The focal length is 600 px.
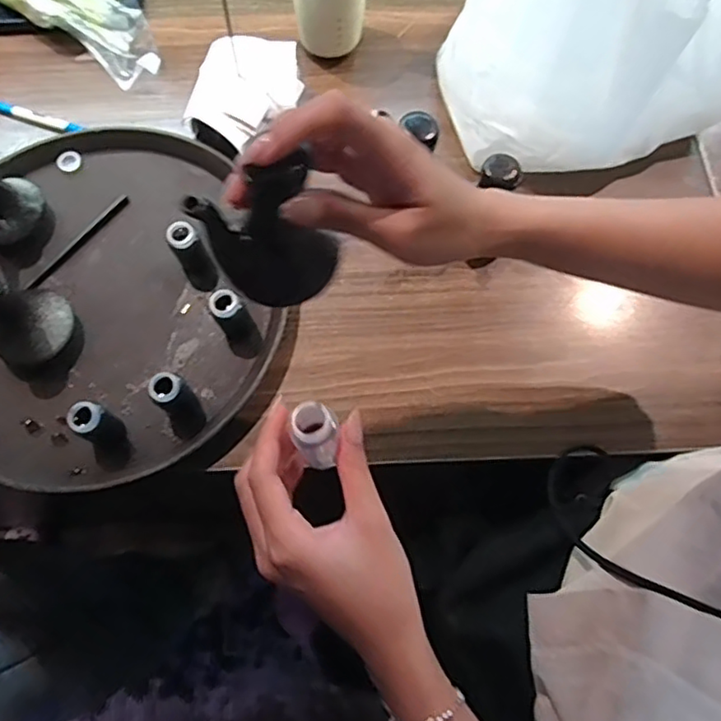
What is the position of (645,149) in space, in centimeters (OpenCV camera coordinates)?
(28.0, -21.0, 59.9)

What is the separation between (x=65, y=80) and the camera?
61.6cm

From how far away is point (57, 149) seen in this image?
57.7 centimetres

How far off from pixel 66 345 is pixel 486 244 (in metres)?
0.381

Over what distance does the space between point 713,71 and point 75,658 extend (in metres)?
1.121

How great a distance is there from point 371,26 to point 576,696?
645mm

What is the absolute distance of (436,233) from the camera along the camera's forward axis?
302mm

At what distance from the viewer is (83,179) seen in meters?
0.576

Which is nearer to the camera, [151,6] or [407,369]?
[407,369]

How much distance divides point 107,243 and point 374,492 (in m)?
0.380

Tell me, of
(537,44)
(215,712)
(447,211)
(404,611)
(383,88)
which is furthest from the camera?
(215,712)

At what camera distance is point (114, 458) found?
504 millimetres

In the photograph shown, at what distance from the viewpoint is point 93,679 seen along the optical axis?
974mm

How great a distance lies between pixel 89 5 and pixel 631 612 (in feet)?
2.318

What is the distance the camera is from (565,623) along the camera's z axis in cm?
40.2

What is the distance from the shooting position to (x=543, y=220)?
33.8 centimetres

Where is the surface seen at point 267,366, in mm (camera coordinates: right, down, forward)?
(-83, 4, 526)

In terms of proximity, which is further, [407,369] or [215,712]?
[215,712]

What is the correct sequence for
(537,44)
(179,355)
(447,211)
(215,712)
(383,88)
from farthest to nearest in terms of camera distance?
1. (215,712)
2. (383,88)
3. (179,355)
4. (537,44)
5. (447,211)

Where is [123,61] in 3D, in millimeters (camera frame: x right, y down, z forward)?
(-250, -315, 605)

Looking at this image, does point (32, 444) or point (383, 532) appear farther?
point (32, 444)

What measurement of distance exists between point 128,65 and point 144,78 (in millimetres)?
19

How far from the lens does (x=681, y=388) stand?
0.532 metres
